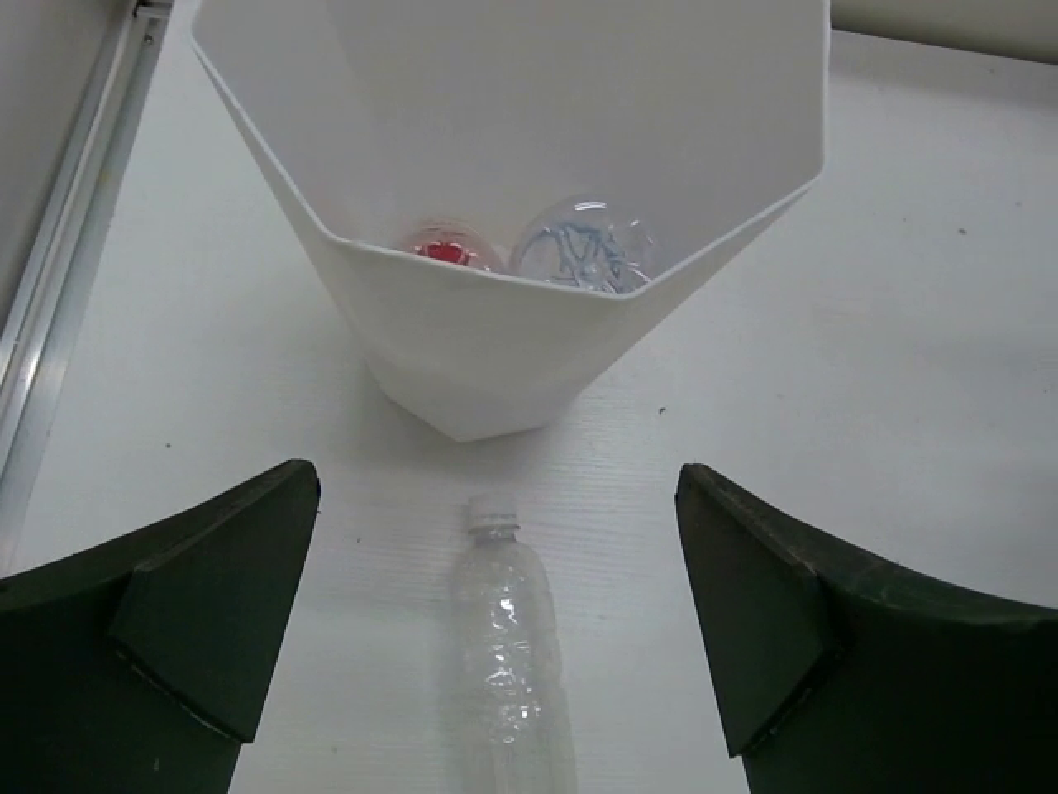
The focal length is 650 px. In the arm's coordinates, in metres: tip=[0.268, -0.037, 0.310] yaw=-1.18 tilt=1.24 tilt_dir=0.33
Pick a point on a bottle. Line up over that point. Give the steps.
Bottle: at (513, 698)
Where the gripper would land: (440, 582)
Offset right in the picture: about 0.048 m
Offset up in the picture: about -0.072 m
Picture right, in the arm's axes = (cos(yaw), sin(yaw)) = (cos(-1.18), sin(-1.18)) = (0.381, -0.925)
Picture up, in the arm's axes = (-sin(yaw), cos(yaw)) = (0.925, 0.381)
Move = offset right * picture right + offset up * picture up = 0.048 * (0.381, -0.925) + (-0.072) * (0.925, 0.381) = (-0.048, -0.072) m
Target = tip + move = (0.268, -0.037) + (-0.048, -0.072) = (0.220, -0.109) m
Distance to move = sqrt((-0.048)^2 + (-0.072)^2) = 0.087 m
Lined up before moving (within 0.02 m)? 0.087 >= 0.02, so no
